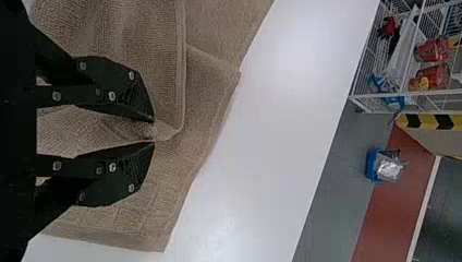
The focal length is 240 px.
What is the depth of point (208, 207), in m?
0.280
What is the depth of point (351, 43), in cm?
37.7
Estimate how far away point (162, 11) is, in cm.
21.9
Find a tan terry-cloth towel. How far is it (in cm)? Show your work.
Pixel: (132, 225)
Edges: (101, 243), (237, 71)
Size in pixels = √((237 − 101)² + (243 − 71)²) = 219 px
Physical size ≈ 21.5 cm
Depth = focal length × physical size ÷ size in pixels = 240 × 21.5 ÷ 219 = 23.6 cm
